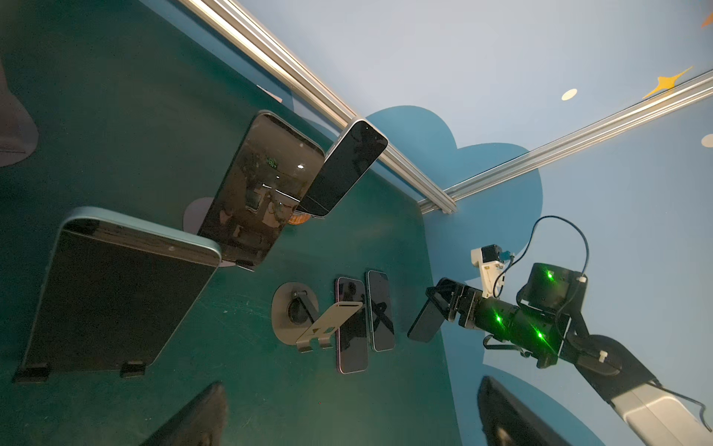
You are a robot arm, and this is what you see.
Query: Will the fingertips go beyond the empty grey phone stand at (305,316) if the gripper is pushed forward 40 cm? (Y/N)
Result: Y
Query: in this photo, which way does the empty grey phone stand at (305,316) have to slide to end up at the green-edged phone at (116,293): right or left?
Result: left
Query: To reach where the empty grey phone stand at (305,316) sits, must the green-edged phone at (116,293) move closer to the camera or farther from the camera?
Result: farther
